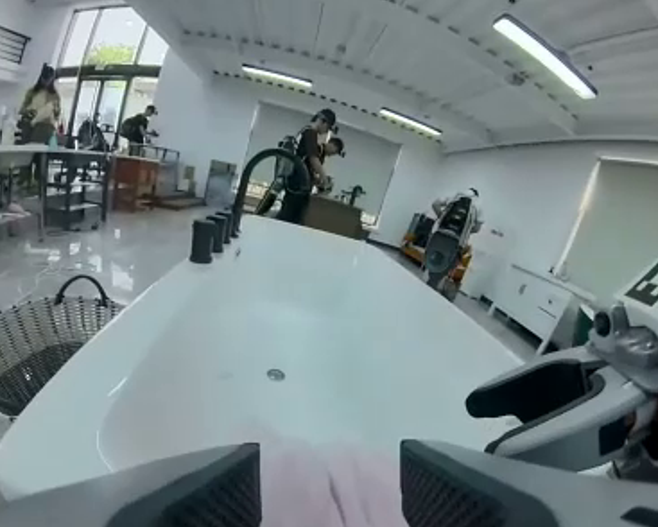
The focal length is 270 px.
the point at (380, 230) z distance from camera ... 5.56 metres
measured depth of the point at (481, 129) ... 4.35 metres
the point at (280, 65)/the point at (88, 217) closer to camera ... the point at (88, 217)
estimated 3D distance, the point at (513, 178) to the point at (380, 230) ... 2.63 metres
the point at (311, 70) range from camera ... 3.94 metres
lens-to-point at (560, 327) distance ... 2.33 metres
the point at (513, 178) depth ... 3.94 metres
